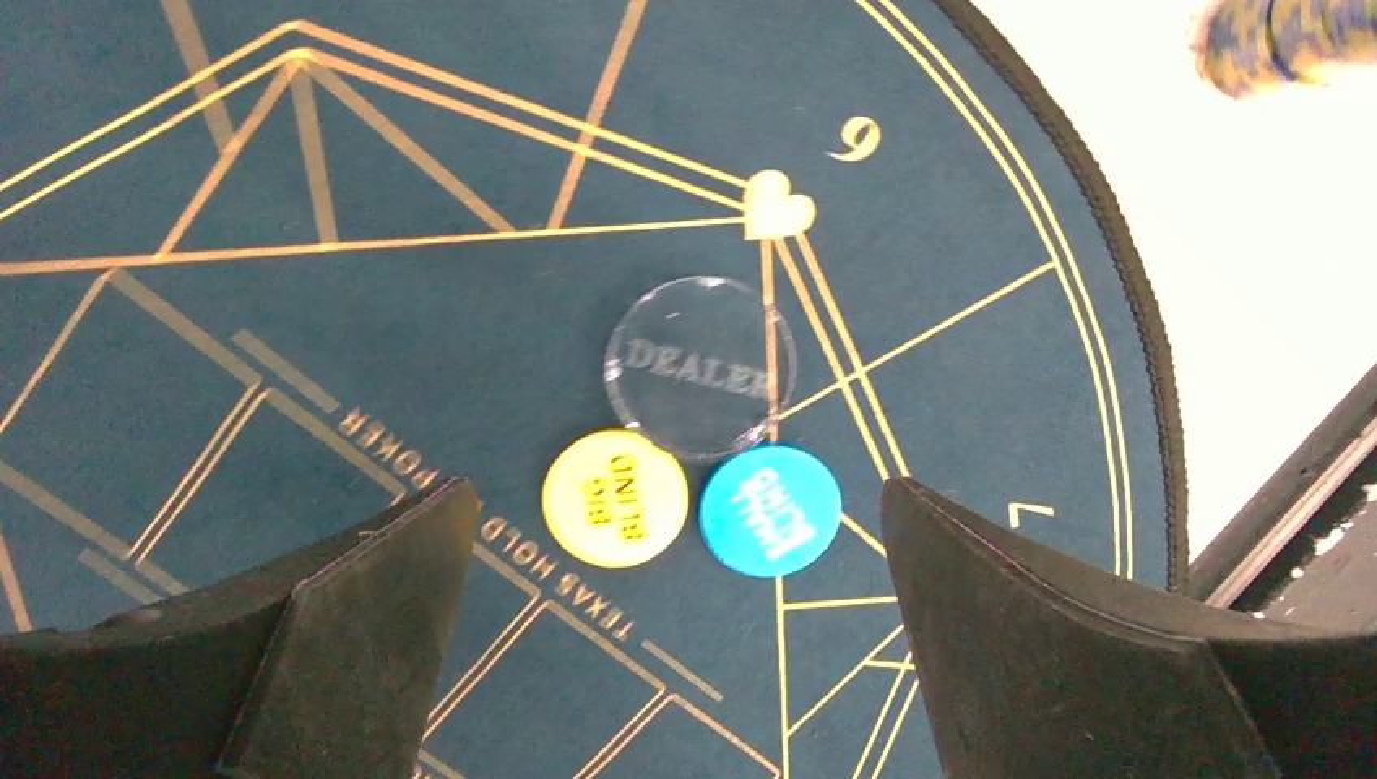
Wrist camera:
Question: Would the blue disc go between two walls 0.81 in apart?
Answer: No.

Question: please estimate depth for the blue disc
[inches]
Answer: 9.8 in.

